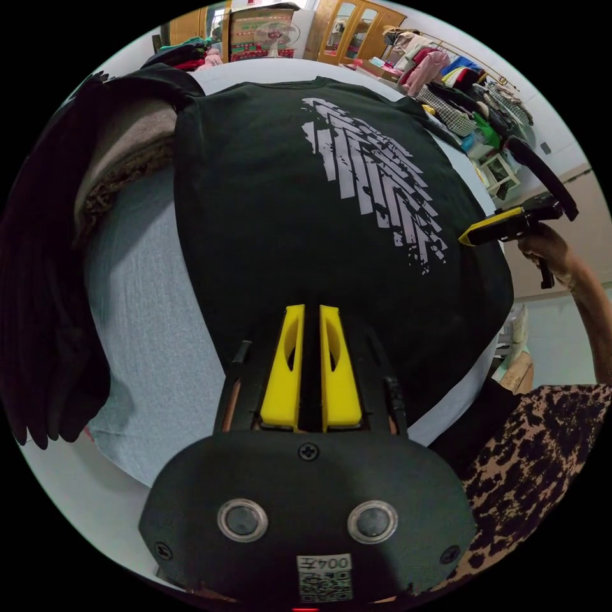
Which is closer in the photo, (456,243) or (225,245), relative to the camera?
(225,245)

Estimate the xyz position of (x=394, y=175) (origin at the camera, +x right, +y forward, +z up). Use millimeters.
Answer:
(130, 204, 202)

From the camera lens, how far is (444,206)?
0.218 meters

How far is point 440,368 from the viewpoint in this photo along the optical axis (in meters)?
0.192

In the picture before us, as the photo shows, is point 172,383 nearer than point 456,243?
Yes

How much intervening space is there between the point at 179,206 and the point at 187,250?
2.46 inches

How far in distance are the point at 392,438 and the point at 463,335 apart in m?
0.253

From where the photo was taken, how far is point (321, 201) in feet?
0.590

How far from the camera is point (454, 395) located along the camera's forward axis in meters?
0.198

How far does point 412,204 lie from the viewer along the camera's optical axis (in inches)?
8.03

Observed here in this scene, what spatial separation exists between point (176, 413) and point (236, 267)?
16.7cm

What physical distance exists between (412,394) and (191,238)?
11.99 inches

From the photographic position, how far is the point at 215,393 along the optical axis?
0.496ft

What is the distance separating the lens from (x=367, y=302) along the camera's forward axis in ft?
0.589

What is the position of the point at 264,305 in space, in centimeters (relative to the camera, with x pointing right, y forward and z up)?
(-3.9, 16.3, 0.6)

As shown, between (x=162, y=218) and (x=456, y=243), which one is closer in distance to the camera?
(x=162, y=218)

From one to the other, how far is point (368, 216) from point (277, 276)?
12.9cm

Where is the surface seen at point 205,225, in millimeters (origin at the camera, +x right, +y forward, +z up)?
(-107, 159, 90)

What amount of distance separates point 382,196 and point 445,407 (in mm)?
307

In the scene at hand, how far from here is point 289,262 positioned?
170mm

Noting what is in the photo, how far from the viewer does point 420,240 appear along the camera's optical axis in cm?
20.0
